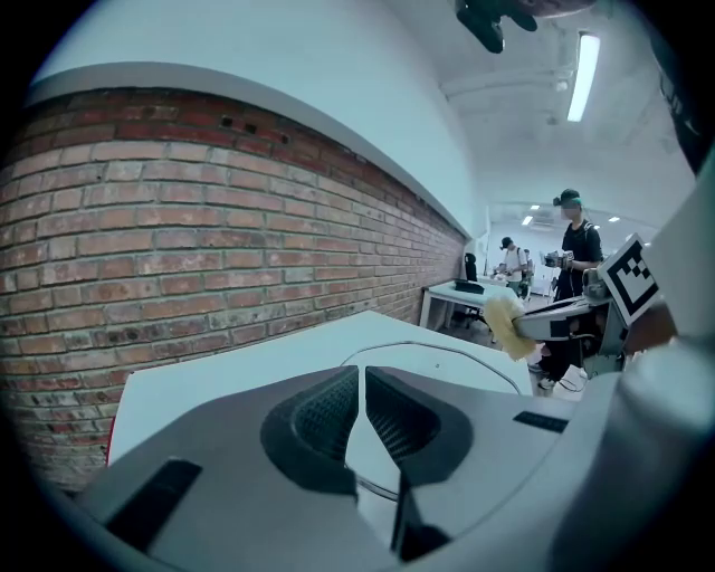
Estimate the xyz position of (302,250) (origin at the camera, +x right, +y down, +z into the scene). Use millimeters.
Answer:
(-201, -115, 570)

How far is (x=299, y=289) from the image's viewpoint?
58.8 centimetres

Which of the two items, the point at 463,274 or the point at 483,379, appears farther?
the point at 463,274

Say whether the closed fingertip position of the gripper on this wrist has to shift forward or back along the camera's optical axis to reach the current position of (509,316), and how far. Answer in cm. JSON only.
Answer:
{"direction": "forward", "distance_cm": 6.7}

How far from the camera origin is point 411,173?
0.771 meters

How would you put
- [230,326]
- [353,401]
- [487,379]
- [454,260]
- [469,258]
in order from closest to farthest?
[353,401] → [487,379] → [230,326] → [454,260] → [469,258]

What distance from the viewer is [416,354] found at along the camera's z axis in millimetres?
419

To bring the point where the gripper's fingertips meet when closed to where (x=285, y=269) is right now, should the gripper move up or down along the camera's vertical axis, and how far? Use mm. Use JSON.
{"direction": "up", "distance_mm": 99}

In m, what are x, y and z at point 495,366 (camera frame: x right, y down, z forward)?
(0.352, 0.217, 0.342)

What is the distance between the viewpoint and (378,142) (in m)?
0.557

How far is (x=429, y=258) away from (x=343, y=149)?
116.3 cm

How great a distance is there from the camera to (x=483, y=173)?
7.649 ft

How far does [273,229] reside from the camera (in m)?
0.482

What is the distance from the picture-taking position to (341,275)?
72.3cm

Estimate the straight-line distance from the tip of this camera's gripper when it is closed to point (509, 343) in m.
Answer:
0.205

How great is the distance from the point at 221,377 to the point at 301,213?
1.701ft

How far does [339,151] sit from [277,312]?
675 mm

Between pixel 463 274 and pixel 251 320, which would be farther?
pixel 463 274

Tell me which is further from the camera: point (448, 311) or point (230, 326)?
point (448, 311)

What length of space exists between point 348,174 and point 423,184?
51.1 cm

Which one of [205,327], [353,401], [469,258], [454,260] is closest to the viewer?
[353,401]

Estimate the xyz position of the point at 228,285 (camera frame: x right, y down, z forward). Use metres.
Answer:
(-0.372, 0.005, 0.410)

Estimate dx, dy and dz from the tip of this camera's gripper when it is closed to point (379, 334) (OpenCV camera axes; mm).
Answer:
(55, 110, 413)

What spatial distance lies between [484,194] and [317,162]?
3.260m

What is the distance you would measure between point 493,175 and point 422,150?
8.789 ft

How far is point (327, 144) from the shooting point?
0.547 meters

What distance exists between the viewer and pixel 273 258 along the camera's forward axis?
1.637 feet
